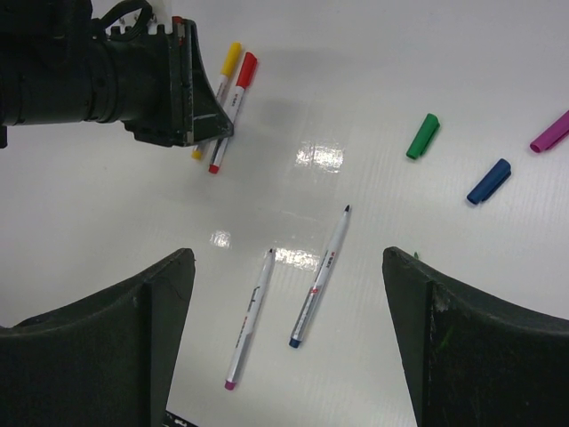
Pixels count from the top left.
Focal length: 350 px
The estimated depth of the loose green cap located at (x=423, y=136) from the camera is 0.31 m.
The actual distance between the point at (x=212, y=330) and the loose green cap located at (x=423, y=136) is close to 0.27 m.
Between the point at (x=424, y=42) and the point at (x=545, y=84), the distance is 0.11 m.
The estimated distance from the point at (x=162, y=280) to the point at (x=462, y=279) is 0.25 m.
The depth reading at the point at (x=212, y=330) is 0.34 m.
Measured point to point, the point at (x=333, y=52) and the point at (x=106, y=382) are 0.37 m apart.
